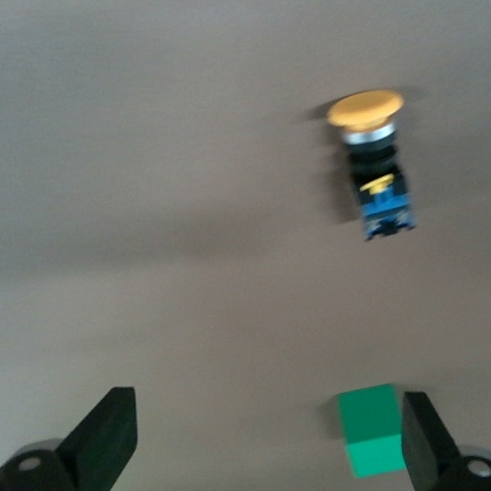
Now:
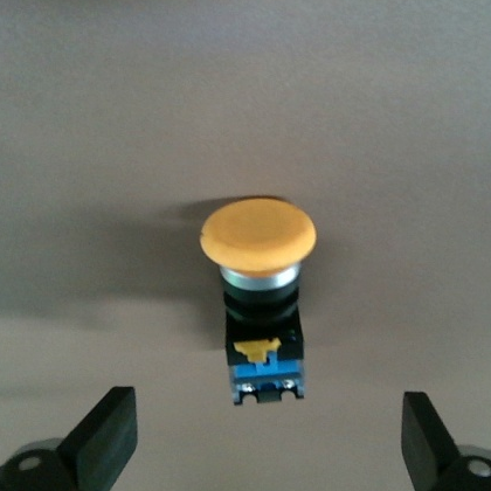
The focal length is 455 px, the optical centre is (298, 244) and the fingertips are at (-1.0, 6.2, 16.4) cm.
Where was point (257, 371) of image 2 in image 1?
[378, 207]
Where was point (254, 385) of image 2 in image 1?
[377, 223]
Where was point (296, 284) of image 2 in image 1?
[394, 138]
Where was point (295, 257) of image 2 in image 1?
[389, 112]
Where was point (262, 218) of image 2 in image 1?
[363, 99]
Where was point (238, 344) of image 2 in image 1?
[362, 186]
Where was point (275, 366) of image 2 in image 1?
[390, 202]
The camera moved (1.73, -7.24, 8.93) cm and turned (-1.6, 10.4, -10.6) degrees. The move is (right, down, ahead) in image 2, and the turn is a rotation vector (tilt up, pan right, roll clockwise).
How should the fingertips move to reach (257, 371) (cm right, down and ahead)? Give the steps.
In image 1: (378, 207)
Lens distortion: small
Without the rotation = (378, 207) rotated by (1.6, -10.4, 10.6) degrees = (302, 203)
Disparity in y = 203 - 371 = -168 px
Pixels from centre = 203 - 244 = -41 px
Depth = (focal length × move down - pixels from centre × move ahead) / disparity = (455 × (-7.24) - (-41) × 8.93) / (-168) = (-3294.2 - (-366.13)) / (-168) = -2928.07 / (-168) = 17.4 cm
Right of the camera = (x - centre x) × depth / focal length = (257 - 298) × 17.4 / 455 = -1.6 cm
Down from the camera = (y - centre y) × depth / focal length = (371 - 244) × 17.4 / 455 = 4.9 cm
From the fingertips = (right, down, depth) - fingertips = (-1.6, 4.9, 17.4) - (-1.0, 6.2, 16.4) = (-0.6, -1.3, 1.0) cm
Would the fingertips close on that exact spot? maybe
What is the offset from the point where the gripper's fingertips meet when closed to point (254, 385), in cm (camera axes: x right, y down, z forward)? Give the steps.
In image 1: (377, 223)
Lens distortion: small
Without the rotation = (377, 223) rotated by (1.6, -10.4, 10.6) degrees = (298, 218)
Disparity in y = 218 - 385 = -167 px
Pixels from centre = 218 - 244 = -26 px
Depth = (focal length × move down - pixels from centre × move ahead) / disparity = (455 × (-7.24) - (-26) × 8.93) / (-167) = (-3294.2 - (-232.18)) / (-167) = -3062.02 / (-167) = 18.3 cm
Right of the camera = (x - centre x) × depth / focal length = (254 - 298) × 18.3 / 455 = -1.8 cm
Down from the camera = (y - centre y) × depth / focal length = (385 - 244) × 18.3 / 455 = 5.7 cm
From the fingertips = (right, down, depth) - fingertips = (-1.8, 5.7, 18.3) - (-1.0, 6.2, 16.4) = (-0.8, -0.5, 1.9) cm
Would the fingertips close on that exact spot? no
